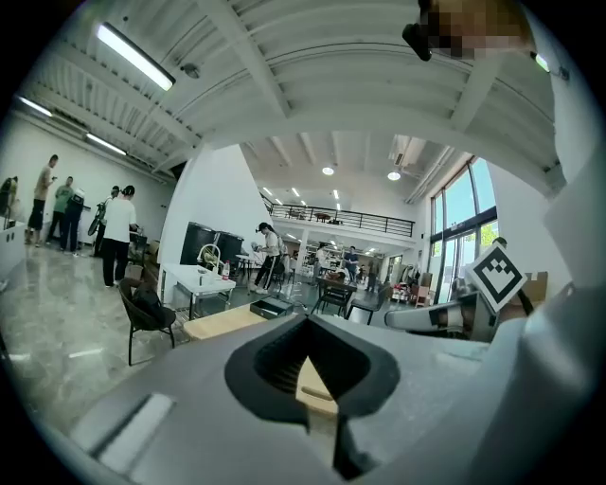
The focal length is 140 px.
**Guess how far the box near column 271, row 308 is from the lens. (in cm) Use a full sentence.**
From the lens, the box near column 271, row 308 is about 100.4 centimeters away.

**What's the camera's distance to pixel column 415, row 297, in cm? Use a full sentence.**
Pixel column 415, row 297 appears at a camera distance of 400.6 centimeters.

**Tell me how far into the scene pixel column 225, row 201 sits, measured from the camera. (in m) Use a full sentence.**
Pixel column 225, row 201 sits 3.101 meters from the camera.

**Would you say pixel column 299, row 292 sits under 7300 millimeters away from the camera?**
yes

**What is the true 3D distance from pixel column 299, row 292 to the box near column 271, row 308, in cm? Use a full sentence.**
The direct distance between pixel column 299, row 292 and the box near column 271, row 308 works out to 263.8 centimeters.

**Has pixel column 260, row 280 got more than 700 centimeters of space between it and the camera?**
no

